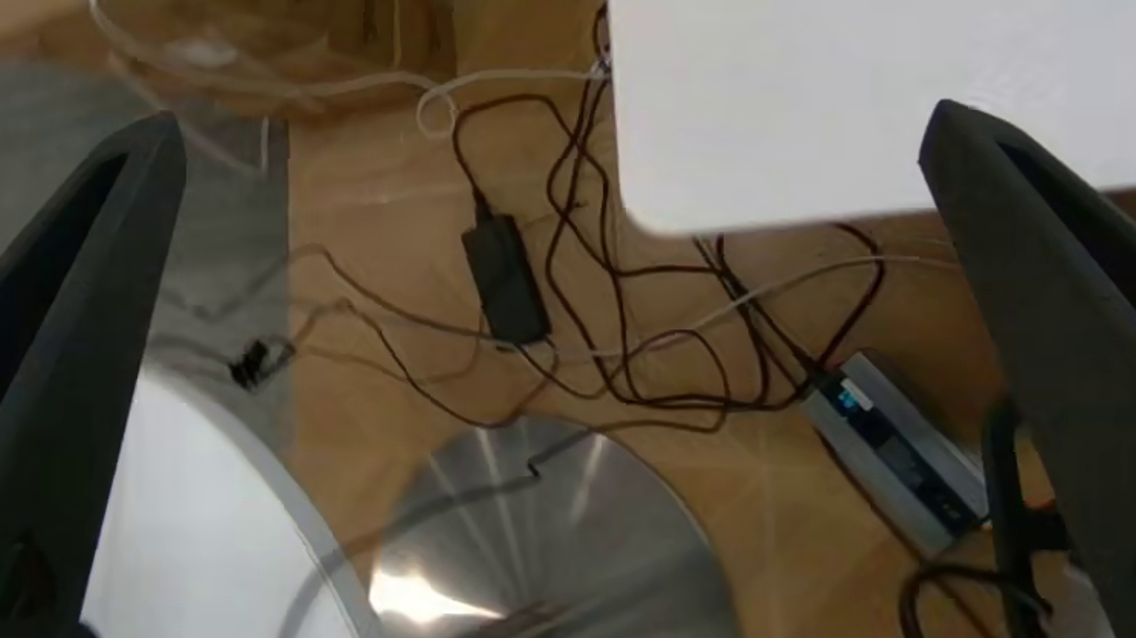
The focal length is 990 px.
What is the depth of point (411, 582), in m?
1.493
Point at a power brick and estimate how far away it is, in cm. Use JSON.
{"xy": [503, 278], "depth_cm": 143.9}
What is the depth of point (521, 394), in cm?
142.5
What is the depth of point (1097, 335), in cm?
8.7
